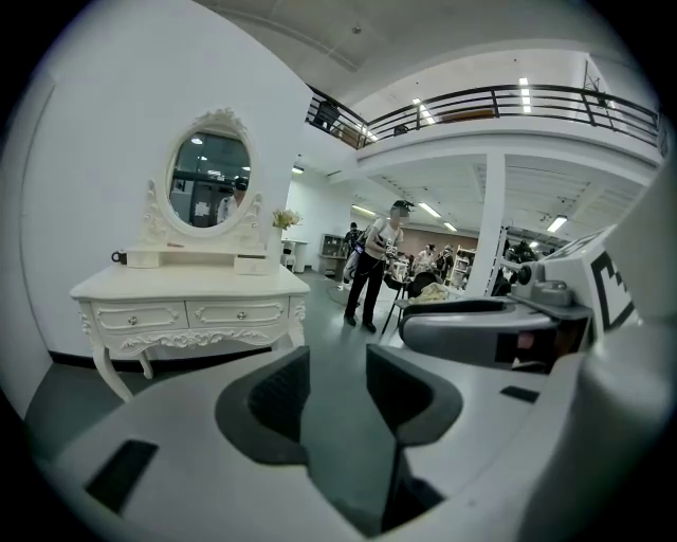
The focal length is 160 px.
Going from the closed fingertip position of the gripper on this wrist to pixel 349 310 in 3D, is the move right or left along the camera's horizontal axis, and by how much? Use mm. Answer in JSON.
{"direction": "right", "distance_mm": 128}

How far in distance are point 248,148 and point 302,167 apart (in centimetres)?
268.2

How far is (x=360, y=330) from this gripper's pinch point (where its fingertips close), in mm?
1847

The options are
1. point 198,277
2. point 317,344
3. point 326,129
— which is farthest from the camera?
point 326,129

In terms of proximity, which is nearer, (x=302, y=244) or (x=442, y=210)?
(x=302, y=244)

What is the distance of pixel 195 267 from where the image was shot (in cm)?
63.8

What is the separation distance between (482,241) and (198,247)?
240.0 centimetres

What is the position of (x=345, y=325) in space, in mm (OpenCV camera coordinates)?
(82, 660, 1897)

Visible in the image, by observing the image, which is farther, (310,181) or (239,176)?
(310,181)

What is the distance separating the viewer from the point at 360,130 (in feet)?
8.38

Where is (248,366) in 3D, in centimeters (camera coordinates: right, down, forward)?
(-4.2, 4.5, 6.2)

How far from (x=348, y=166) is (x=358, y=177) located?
317 mm

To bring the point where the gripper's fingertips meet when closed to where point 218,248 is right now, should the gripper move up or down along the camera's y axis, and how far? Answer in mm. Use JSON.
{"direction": "up", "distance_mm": 176}

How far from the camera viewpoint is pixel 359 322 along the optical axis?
202.8 centimetres

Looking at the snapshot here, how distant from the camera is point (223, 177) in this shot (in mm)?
689

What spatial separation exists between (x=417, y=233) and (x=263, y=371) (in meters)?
5.52

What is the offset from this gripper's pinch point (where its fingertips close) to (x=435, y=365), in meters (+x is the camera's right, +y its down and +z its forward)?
(0.037, -0.009, -0.048)

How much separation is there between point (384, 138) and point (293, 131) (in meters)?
2.77

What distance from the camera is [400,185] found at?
3425 mm

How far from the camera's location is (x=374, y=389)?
8.6cm

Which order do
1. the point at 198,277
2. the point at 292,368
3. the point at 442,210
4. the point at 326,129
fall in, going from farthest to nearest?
the point at 442,210 > the point at 326,129 > the point at 198,277 > the point at 292,368

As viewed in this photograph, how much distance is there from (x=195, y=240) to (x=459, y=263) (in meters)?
6.32

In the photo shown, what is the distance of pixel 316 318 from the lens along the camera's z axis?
1.95 meters

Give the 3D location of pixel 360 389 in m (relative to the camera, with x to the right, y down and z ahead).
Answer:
(0.156, 0.853, 1.001)

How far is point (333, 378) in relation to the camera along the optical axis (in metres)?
1.07

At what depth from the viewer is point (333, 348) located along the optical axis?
1.43 m

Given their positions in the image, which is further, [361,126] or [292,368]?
[361,126]
